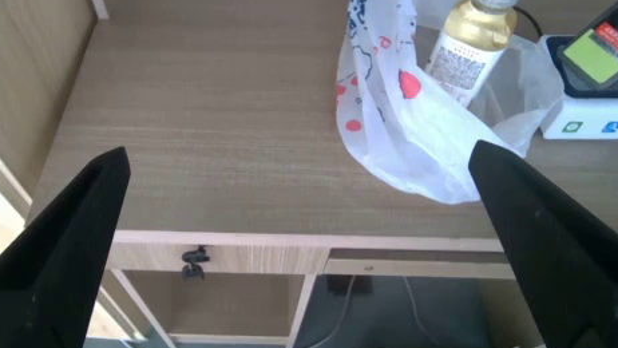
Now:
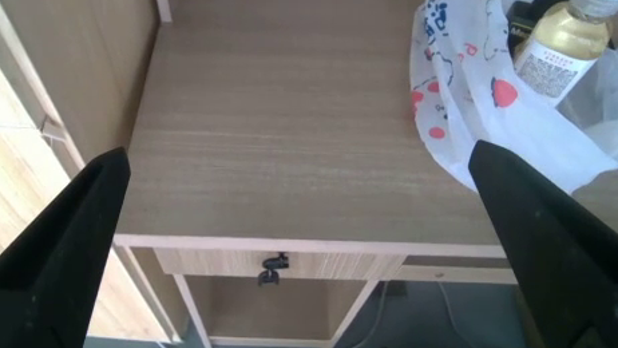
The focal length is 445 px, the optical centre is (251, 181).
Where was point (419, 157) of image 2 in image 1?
[339, 150]
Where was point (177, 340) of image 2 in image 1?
[139, 338]
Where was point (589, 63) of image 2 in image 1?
[496, 54]
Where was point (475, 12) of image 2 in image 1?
[391, 5]
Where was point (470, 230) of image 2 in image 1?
[384, 222]
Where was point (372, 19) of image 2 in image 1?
[309, 15]
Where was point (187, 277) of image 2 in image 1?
[126, 272]
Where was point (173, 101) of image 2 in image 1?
[101, 96]
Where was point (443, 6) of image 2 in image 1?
out of view
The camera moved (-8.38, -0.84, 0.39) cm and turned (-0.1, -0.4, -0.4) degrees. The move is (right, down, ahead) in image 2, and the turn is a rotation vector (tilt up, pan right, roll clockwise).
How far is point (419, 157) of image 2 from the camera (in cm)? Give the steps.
Same point in image 1: (339, 150)
Lens distortion: small
With the camera's turn undone = (339, 150) rotated by (0.1, 0.4, 0.4) degrees = (342, 150)
Disparity in x = 342 − 419 = -77 px
Pixels from centre = 342 − 251 = 91 px
Depth = (focal length × move right − pixels from centre × move ahead) ÷ disparity = (445 × (-8.38) − 91 × 0.39) ÷ (-77) = (-3729.1 − 35.49) ÷ (-77) = -3764.59 ÷ (-77) = 48.9 cm
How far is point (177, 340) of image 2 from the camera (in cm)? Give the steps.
Same point in image 1: (139, 338)
Lens distortion: small
With the camera's turn undone = (139, 338) rotated by (0.1, 0.4, 0.4) degrees = (141, 336)
Disparity in x = 141 − 177 = -36 px
Pixels from centre = 141 − 251 = -110 px
Depth = (focal length × move right − pixels from centre × move ahead) ÷ disparity = (445 × (-8.38) − (-110) × 0.39) ÷ (-36) = (-3729.1 − (-42.9)) ÷ (-36) = -3686.2 ÷ (-36) = 102.4 cm
